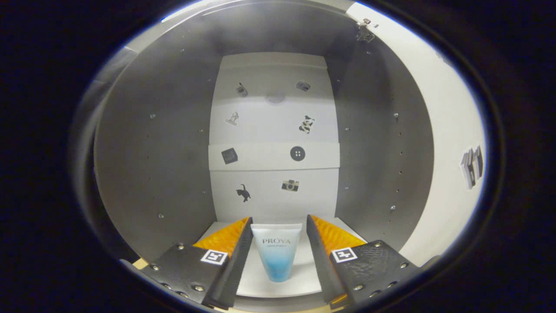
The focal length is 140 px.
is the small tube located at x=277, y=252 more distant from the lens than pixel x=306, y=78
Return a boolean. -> False
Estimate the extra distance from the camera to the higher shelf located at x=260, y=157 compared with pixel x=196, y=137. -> 79 millimetres
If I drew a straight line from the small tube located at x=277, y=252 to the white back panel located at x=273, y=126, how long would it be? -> 318 millimetres
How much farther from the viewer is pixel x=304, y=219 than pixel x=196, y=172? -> 90 millimetres
